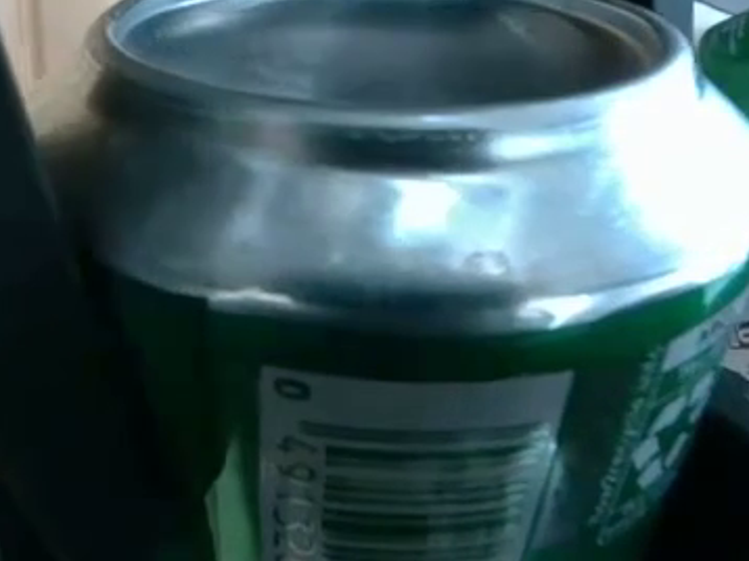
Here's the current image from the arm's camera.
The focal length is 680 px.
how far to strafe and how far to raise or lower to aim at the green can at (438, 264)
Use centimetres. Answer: Slide 0.1 centimetres right and 3.4 centimetres up.
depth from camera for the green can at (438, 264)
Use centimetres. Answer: It's about 5.1 centimetres away.
